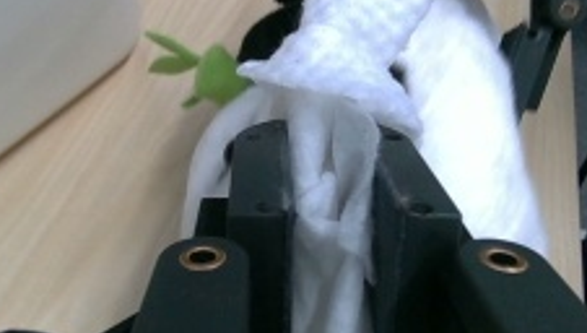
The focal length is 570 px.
The depth at the surface at x=71, y=230 is 30.4 centimeters.
The surface at x=466, y=326 lies at roughly 6.8 centimeters from the camera.
The surface at x=440, y=199 appears at a camera distance of 7.7 centimeters.
